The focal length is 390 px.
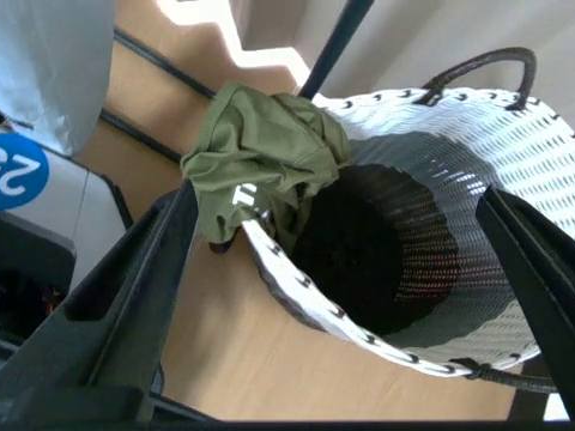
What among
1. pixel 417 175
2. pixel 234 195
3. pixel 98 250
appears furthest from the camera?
pixel 417 175

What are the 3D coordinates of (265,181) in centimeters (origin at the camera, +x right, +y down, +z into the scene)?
(-1.8, -3.1, 35.5)

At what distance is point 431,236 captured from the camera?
78.4cm

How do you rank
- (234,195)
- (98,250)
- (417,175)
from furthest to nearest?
(417,175)
(98,250)
(234,195)

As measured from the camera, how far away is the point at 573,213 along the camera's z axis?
0.550 meters

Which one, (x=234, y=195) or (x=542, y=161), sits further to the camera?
(x=542, y=161)

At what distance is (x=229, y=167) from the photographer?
0.349m

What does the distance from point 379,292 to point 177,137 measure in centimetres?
52.6

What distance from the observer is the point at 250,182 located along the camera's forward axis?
352mm

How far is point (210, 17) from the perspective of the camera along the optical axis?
843mm

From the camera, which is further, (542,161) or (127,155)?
(127,155)

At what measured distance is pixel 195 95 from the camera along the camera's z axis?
2.687 feet

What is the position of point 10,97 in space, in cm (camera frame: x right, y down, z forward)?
(-27.8, -11.9, 41.0)

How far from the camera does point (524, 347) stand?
39.9cm

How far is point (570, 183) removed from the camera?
53.3cm

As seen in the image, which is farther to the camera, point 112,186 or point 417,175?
point 417,175

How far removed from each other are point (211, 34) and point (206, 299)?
55.4cm

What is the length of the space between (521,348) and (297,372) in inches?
19.07

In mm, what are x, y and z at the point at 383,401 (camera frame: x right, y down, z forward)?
(210, 400, 823)

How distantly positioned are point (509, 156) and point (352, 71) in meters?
0.385

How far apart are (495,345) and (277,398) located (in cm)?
46.7

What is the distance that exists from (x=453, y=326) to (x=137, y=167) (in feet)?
2.080

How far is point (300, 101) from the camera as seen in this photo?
1.232 ft
